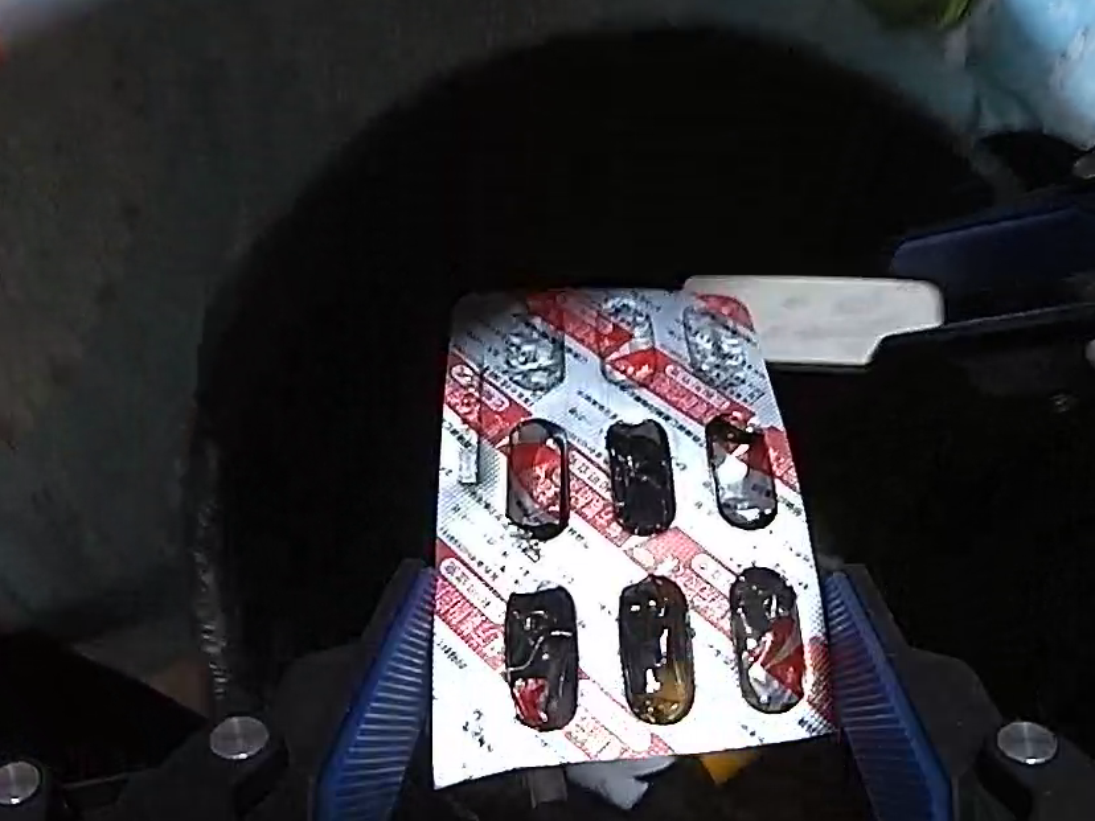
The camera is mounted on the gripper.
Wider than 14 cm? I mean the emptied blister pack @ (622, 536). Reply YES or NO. NO.
